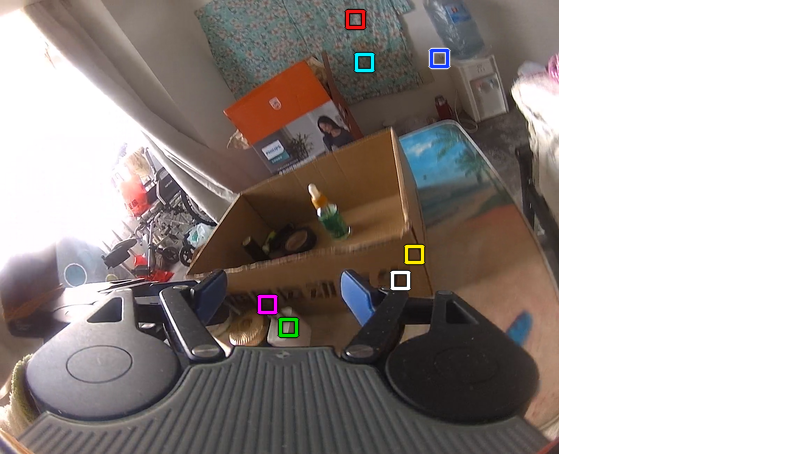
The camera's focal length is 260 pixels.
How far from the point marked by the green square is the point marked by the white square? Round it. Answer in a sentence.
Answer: It's about 14 cm.
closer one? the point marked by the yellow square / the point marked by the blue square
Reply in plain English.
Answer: The point marked by the yellow square, by the look of it.
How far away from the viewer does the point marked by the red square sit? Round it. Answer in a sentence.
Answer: The camera is 127 cm from the point marked by the red square.
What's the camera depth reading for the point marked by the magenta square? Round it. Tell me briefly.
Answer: Maybe 32 cm.
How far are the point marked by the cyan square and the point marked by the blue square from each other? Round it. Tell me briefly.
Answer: Just about 51 cm.
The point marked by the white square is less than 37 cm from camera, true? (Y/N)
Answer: Y
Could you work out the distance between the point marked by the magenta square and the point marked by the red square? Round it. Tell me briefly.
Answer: Looks like 171 cm.
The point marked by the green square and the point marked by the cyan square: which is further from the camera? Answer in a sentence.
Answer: I think the point marked by the cyan square.
